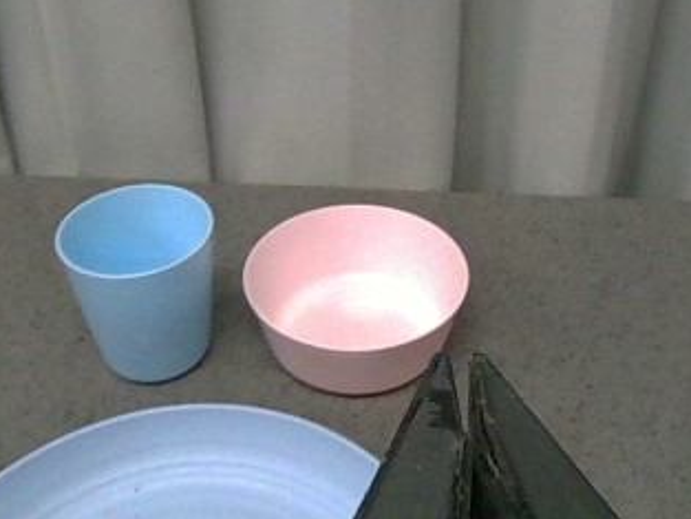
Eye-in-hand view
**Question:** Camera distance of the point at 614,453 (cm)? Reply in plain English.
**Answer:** The estimated depth of the point at 614,453 from the camera is 43.3 centimetres.

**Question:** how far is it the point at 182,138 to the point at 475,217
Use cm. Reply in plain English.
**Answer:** Measured in 3D, the distance from the point at 182,138 to the point at 475,217 is 21.1 centimetres.

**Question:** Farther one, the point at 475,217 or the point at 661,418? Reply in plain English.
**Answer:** Between the point at 475,217 and the point at 661,418, the greater distance from the camera belongs to the point at 475,217.

